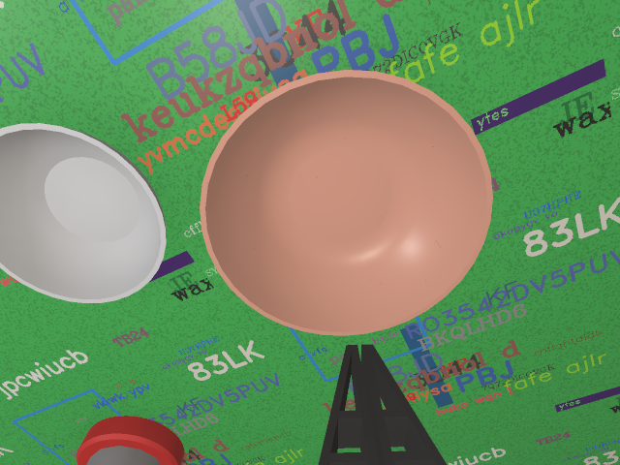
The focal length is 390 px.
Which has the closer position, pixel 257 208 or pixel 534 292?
pixel 257 208

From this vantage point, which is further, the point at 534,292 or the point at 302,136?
the point at 534,292

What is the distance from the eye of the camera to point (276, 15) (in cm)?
20.0

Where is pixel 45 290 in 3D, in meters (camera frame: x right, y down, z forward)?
(-0.162, 0.035, 0.237)

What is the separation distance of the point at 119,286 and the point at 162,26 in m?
0.15

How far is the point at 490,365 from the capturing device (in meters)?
0.32

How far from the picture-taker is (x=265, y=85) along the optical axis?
21.6 centimetres

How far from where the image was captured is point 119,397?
0.33 meters

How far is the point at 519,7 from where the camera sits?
199mm

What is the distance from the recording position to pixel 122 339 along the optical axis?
30.1 centimetres

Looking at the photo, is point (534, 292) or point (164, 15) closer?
point (164, 15)

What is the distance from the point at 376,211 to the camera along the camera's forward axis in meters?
0.25

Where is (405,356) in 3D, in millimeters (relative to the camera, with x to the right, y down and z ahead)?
(76, 99, 310)

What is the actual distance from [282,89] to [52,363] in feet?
0.96

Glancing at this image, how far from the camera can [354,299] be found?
0.833 ft

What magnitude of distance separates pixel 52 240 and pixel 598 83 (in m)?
0.34

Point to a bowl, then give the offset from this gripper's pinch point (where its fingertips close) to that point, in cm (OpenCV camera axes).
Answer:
(346, 202), offset (1.1, -4.8, 15.2)

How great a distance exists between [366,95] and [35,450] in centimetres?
43.0
